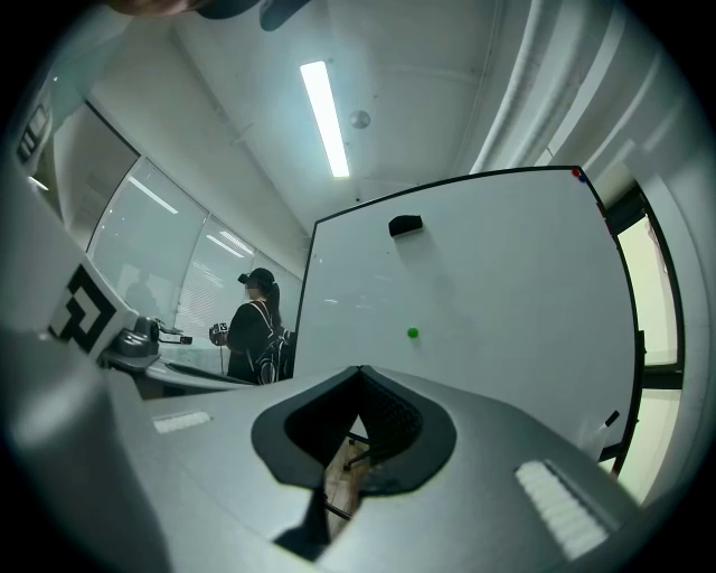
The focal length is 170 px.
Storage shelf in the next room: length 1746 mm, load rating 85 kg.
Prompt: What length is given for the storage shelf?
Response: 1746 mm

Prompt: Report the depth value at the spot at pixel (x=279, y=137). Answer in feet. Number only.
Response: 5.8

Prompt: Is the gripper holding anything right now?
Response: No, nothing

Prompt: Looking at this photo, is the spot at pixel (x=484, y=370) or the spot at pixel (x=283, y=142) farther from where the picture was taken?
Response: spot at pixel (x=283, y=142)

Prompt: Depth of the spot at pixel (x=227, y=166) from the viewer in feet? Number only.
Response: 6.0

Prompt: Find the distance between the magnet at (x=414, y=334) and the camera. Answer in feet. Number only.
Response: 1.5

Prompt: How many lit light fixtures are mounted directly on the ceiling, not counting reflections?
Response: There is one lit fixture on the ceiling.

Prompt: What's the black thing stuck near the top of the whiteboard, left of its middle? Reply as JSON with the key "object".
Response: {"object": "whiteboard eraser"}

